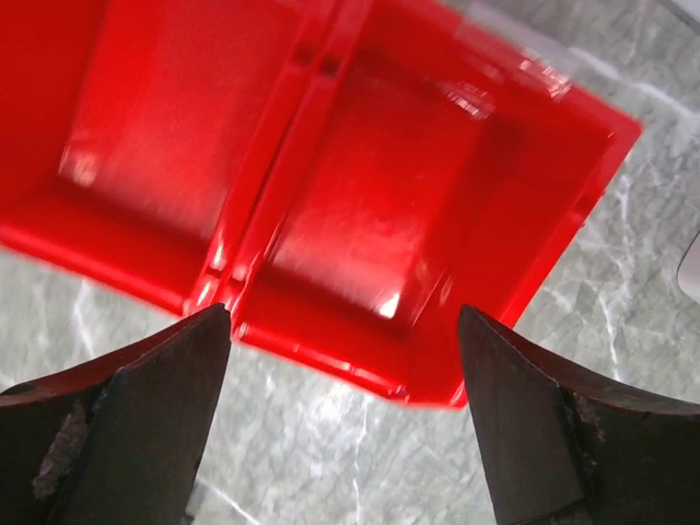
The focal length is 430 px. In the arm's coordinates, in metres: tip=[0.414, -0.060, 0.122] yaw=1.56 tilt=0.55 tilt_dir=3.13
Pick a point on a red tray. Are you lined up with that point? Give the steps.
Red tray: at (348, 170)
Going straight down, the gripper lands at: (351, 234)
Gap right in the picture ≈ -0.001 m
Gap up in the picture ≈ 0.037 m
Picture right, in the arm's axes = (cos(yaw), sin(yaw)) = (cos(1.56), sin(1.56)) = (0.011, 1.000)
Picture up, in the arm's axes = (-sin(yaw), cos(yaw)) = (-1.000, 0.011)
Move = gap right × picture right + gap up × picture up = -0.001 × (0.011, 1.000) + 0.037 × (-1.000, 0.011) = (-0.037, -0.001) m
Goal = tip + move = (0.414, -0.060) + (-0.037, -0.001) = (0.377, -0.061) m
Length of the move = √((-0.037)² + (-0.001)²) = 0.037 m
Lined up (within 0.02 m)? 0.037 ≥ 0.02, so no
